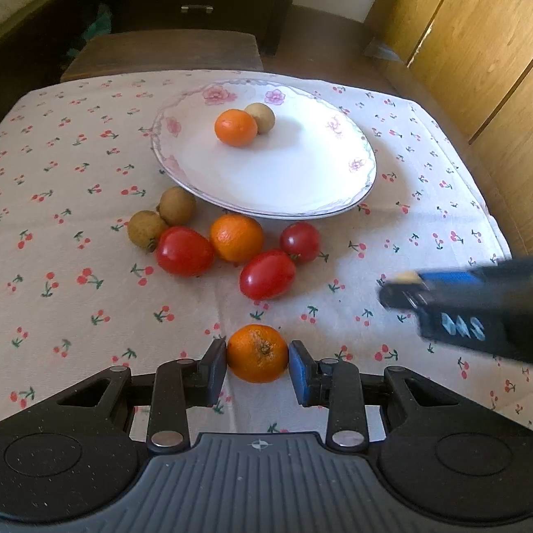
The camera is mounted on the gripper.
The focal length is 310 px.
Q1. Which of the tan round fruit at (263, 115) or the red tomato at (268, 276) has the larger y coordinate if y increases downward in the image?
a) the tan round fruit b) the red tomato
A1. b)

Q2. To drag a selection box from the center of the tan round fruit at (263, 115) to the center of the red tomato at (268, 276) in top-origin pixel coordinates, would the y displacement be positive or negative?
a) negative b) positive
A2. b)

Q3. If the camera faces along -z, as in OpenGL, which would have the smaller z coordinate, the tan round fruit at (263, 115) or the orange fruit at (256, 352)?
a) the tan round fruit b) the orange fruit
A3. a)

